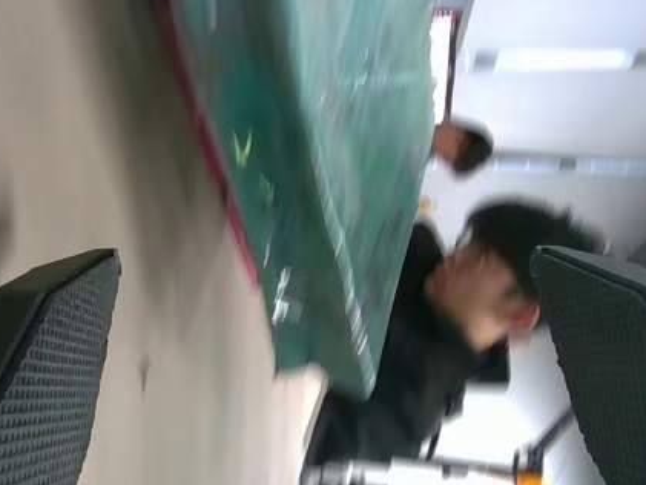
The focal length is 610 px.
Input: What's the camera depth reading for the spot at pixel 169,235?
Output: 17.0 centimeters
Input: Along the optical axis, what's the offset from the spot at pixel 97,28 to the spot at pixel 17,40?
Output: -2.5 centimeters
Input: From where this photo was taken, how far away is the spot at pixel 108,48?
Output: 12.9 centimeters
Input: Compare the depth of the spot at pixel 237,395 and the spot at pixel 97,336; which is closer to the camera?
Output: The spot at pixel 97,336
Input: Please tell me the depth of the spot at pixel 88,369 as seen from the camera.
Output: 8.4 centimeters
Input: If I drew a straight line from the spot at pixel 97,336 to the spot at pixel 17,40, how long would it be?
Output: 5.4 centimeters
